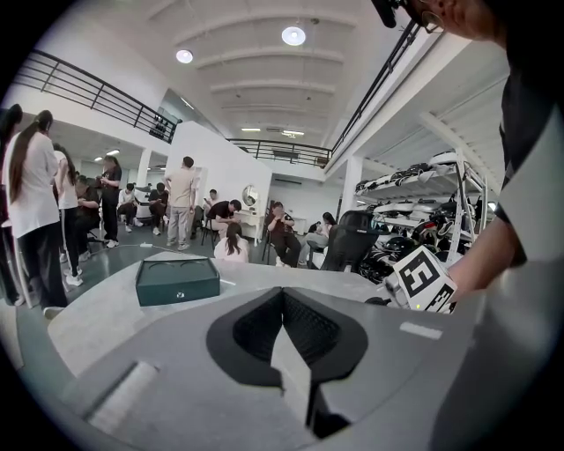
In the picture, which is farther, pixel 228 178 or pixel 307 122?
pixel 307 122

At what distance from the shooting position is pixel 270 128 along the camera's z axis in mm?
7010

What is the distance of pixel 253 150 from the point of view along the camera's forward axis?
552.1 centimetres

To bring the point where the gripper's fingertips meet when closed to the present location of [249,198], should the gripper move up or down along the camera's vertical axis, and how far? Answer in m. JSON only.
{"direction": "up", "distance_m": 0.739}

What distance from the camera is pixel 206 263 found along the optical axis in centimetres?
44.9

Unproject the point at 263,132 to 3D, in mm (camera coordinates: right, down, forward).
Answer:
(-1083, -5728, 7447)

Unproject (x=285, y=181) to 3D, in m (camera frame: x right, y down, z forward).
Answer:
(0.171, -1.761, 5.553)

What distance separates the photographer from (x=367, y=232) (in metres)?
1.073

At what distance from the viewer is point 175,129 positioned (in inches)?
140.14

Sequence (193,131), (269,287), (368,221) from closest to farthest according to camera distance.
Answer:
1. (269,287)
2. (368,221)
3. (193,131)

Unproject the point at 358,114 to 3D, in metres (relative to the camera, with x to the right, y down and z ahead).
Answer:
(1.979, -2.801, 2.559)

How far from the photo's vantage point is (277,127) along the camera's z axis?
6.974 m

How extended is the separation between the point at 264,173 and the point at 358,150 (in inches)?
95.32

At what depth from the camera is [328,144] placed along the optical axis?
6.286 m

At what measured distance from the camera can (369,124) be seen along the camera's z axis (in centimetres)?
161.9

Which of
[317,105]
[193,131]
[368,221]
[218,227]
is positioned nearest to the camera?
[368,221]

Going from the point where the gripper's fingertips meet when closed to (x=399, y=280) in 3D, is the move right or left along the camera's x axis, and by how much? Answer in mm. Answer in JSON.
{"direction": "right", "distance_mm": 181}

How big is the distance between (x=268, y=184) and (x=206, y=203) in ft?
5.870

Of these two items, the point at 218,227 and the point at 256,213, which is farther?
the point at 256,213

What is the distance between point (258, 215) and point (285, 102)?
573.7 cm

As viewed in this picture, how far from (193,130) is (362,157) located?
510.2 centimetres

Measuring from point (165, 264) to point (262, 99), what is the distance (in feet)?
24.768

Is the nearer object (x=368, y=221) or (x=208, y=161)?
(x=368, y=221)

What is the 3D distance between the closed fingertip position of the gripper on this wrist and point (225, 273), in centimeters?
52.6

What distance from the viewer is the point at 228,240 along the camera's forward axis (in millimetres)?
1512

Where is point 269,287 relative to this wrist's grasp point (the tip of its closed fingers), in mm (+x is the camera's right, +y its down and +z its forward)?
(-56, 208, 393)

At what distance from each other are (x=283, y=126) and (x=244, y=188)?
599.3 cm
